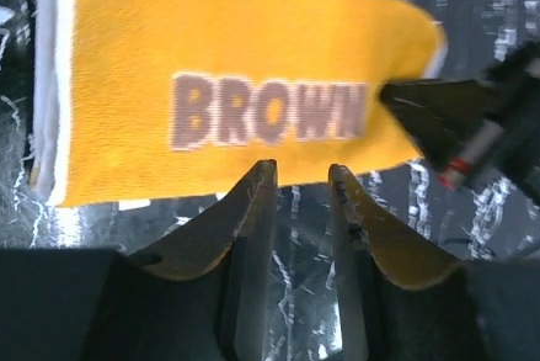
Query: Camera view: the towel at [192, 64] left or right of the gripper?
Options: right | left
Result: left
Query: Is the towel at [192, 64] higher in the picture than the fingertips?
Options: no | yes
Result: yes
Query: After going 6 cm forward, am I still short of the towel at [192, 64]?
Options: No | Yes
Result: Yes
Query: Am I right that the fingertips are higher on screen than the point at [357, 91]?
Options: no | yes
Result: no
